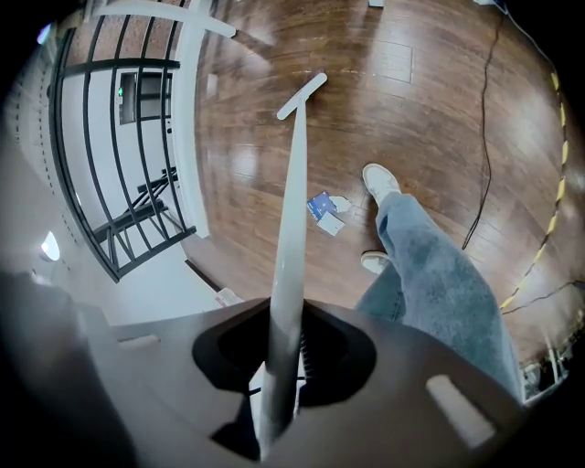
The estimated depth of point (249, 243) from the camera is 102.5 centimeters.
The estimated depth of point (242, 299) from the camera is 175.2 centimeters.
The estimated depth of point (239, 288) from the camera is 159.1 centimeters.
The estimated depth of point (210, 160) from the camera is 83.0 centimeters.
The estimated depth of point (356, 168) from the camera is 46.2 centimeters.
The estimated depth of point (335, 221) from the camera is 60.3 centimeters.
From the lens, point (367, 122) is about 36.5 centimeters away.
